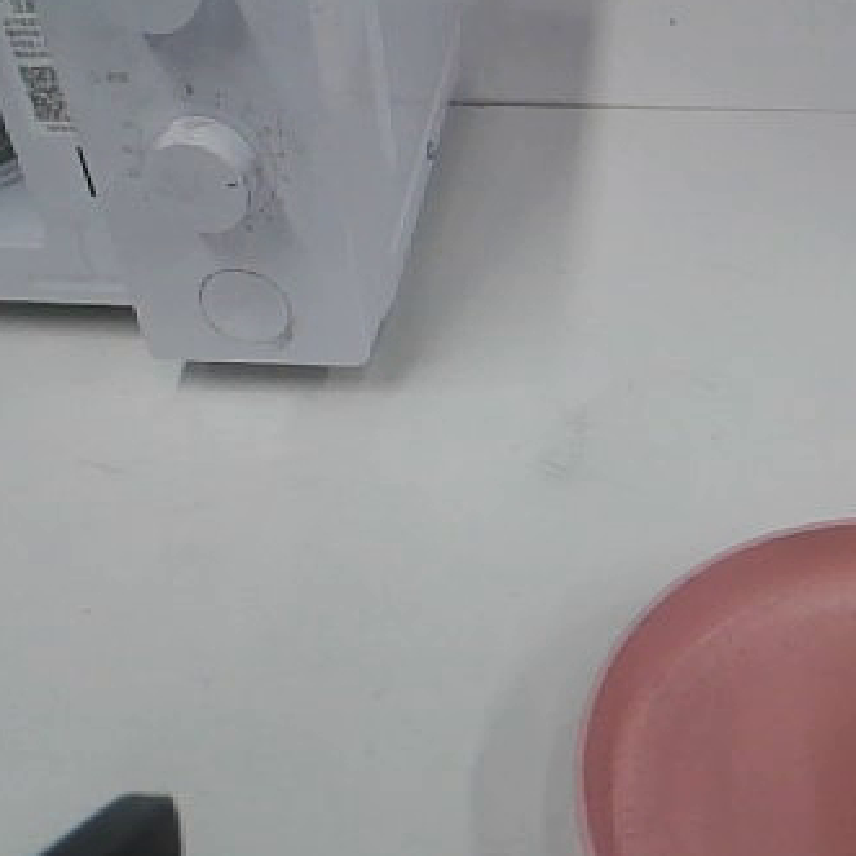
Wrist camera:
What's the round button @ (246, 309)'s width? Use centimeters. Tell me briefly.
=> Maybe 3 cm.
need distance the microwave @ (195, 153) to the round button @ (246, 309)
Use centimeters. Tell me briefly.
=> roughly 8 cm
